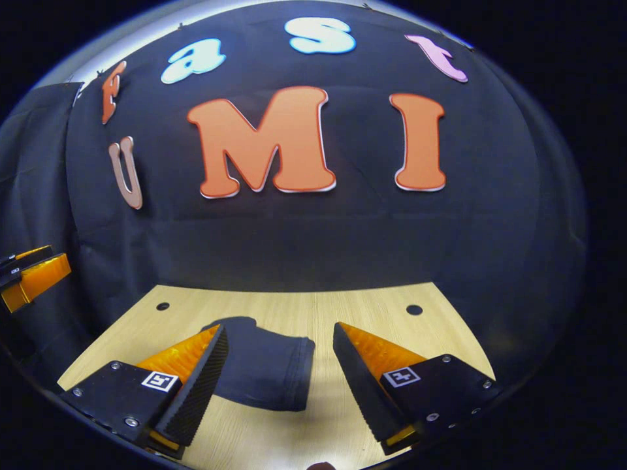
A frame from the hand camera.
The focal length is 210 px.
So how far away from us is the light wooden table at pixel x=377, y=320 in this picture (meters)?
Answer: Maybe 0.483 m.
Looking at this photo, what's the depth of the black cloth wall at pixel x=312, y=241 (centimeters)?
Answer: 53.1 cm.
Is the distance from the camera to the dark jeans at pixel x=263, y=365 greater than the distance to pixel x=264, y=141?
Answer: No.
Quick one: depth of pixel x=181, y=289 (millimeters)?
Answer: Approximately 623 mm.
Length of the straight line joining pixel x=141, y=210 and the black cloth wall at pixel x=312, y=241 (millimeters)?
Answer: Looks like 518 mm.
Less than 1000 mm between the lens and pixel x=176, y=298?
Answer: Yes.
